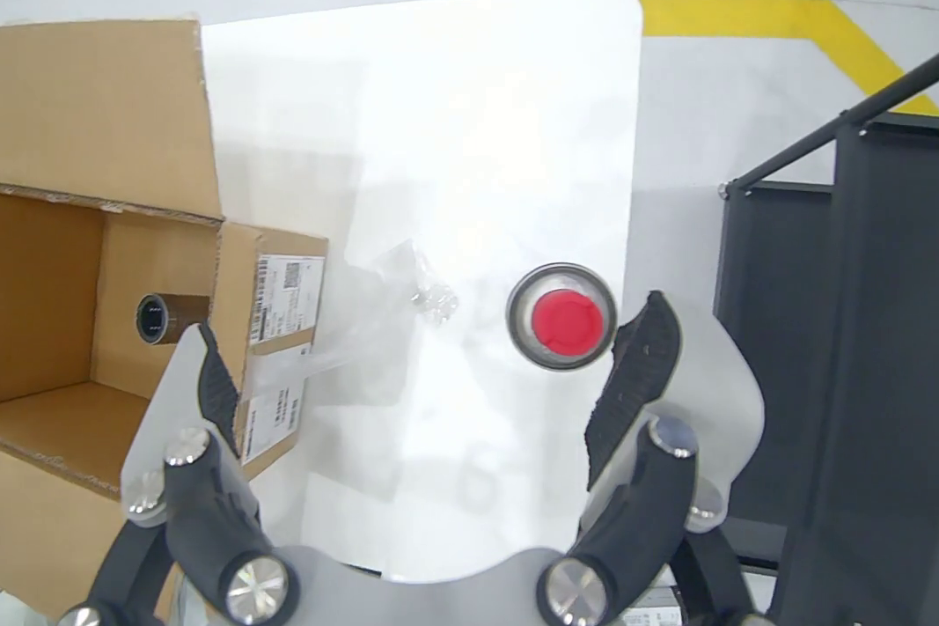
Query: Is the width of the can above 5 inches? Format: JSON
Result: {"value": false}
Query: Say which is nearer to the lens: the cylinder or the can. Format: JSON
Result: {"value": "can"}
Query: In this picture, how far from the camera is the box in inches? Format: JSON
Result: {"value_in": 10.8}
